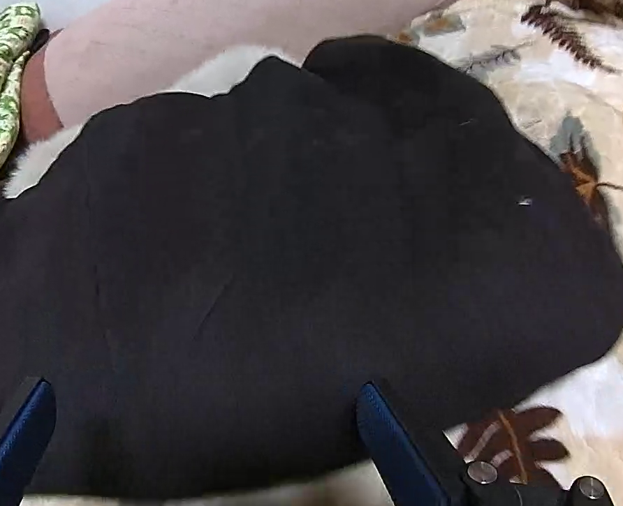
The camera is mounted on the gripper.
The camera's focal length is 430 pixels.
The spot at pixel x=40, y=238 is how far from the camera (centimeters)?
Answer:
19.1 centimeters
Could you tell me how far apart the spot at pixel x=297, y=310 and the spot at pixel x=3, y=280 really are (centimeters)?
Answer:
16.1 centimeters
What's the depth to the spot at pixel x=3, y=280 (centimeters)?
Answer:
18.5 centimeters
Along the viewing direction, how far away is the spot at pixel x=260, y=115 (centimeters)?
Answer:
22.5 centimeters
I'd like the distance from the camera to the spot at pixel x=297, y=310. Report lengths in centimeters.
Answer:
15.0 centimeters
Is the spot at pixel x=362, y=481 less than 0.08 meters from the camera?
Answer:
no
